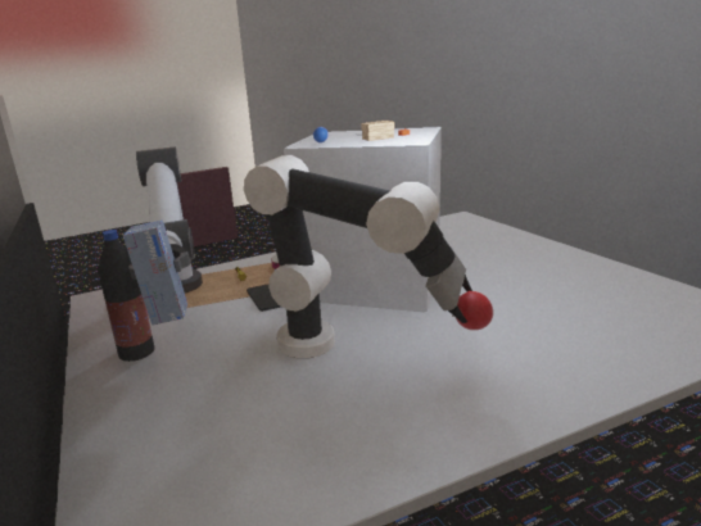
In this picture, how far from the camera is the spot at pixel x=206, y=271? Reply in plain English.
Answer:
That's 164.5 centimetres.
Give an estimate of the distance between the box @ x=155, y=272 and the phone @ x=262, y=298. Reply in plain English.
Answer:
It comes to 52.5 centimetres.
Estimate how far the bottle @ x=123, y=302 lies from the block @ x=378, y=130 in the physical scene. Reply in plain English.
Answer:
74.0 centimetres
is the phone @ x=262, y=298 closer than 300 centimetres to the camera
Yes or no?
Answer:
Yes
